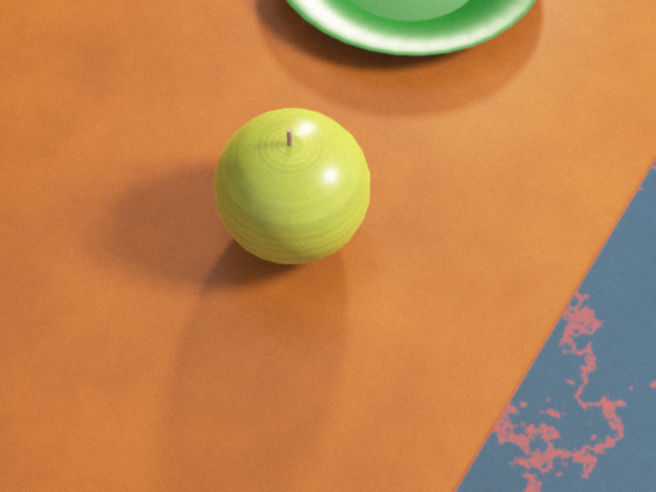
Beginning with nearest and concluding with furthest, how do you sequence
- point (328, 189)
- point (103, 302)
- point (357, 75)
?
point (328, 189)
point (103, 302)
point (357, 75)

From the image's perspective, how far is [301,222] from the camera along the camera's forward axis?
419 mm

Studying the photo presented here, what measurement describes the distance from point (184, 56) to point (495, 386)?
0.24 meters

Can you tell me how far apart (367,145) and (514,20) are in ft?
0.34

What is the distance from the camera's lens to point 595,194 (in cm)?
48.6

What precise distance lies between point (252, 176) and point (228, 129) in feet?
0.30

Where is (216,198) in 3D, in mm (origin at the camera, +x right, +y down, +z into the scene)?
(-48, -21, 438)

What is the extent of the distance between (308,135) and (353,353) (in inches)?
3.85

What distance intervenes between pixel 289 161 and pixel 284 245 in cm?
3.6

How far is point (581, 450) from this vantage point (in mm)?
1156

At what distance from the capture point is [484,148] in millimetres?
499

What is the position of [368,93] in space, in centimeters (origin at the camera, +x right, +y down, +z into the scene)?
(2.1, -7.8, 51.7)

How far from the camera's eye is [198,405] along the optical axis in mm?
430

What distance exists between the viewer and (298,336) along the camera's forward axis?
1.467 ft

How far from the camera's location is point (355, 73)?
1.718 feet

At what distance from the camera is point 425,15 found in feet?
1.77

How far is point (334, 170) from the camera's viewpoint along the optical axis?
42.1 cm

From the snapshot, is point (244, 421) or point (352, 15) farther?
point (352, 15)

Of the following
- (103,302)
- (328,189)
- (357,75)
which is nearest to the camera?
(328,189)

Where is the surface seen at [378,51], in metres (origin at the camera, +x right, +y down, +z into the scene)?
(0.026, -0.099, 0.512)

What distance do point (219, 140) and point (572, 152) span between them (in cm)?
17.6

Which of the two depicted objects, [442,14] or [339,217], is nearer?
[339,217]
